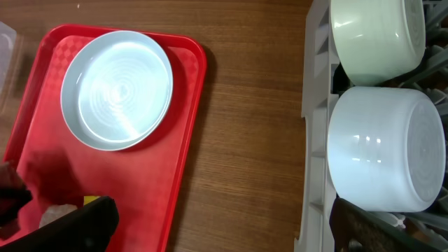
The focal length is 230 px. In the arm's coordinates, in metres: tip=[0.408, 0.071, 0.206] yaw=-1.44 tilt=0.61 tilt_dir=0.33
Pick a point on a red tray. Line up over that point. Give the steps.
Red tray: at (67, 171)
Where the gripper would land: (245, 178)
Gap right in the picture ≈ -0.278 m
Gap up in the picture ≈ 0.006 m
Picture right, in the arm's axes = (cos(yaw), sin(yaw)) = (cos(-1.44), sin(-1.44)) = (0.130, -0.991)
Picture up, in the arm's axes = (-sin(yaw), cos(yaw)) = (0.991, 0.130)
Move = gap right * picture right + gap up * picture up = -0.278 * (0.130, -0.991) + 0.006 * (0.991, 0.130) = (-0.030, 0.276) m
Goal = tip + move = (0.408, 0.071) + (-0.030, 0.276) = (0.378, 0.347) m
Distance to move = sqrt((-0.030)^2 + 0.276^2) = 0.278 m
Lined up before moving (within 0.02 m)? 0.278 >= 0.02, so no
